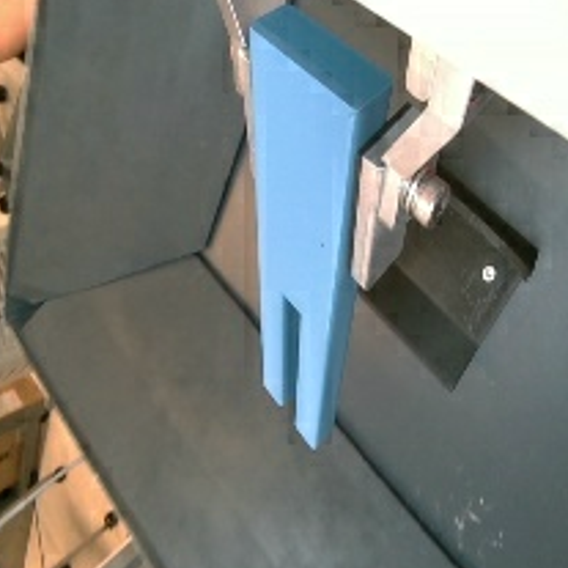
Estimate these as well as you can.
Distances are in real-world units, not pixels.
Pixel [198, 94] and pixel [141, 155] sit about 82 millimeters from each other.
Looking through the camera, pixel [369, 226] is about 117 millimeters away.
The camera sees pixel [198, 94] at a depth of 448 millimeters.
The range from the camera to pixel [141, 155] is 471 millimeters.
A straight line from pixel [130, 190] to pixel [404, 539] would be 403 millimeters long.
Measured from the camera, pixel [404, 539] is 415 millimeters away.
